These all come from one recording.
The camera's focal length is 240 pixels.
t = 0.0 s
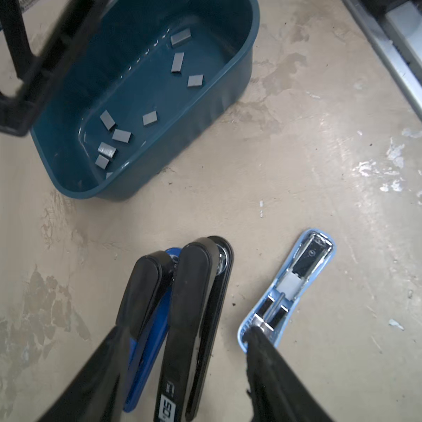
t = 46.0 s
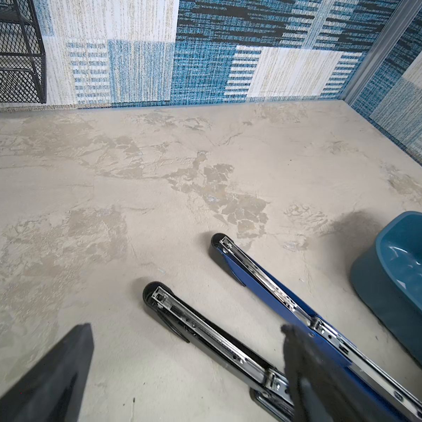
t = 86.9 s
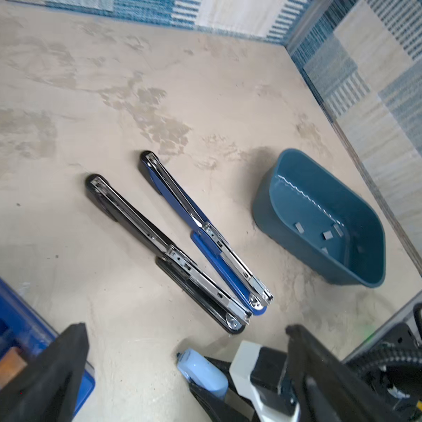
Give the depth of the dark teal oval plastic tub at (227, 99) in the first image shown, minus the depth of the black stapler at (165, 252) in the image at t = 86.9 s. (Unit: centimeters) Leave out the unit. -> -7.8
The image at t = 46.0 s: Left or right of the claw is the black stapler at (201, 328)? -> right
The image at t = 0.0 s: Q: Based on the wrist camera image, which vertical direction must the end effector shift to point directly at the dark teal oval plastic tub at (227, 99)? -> up
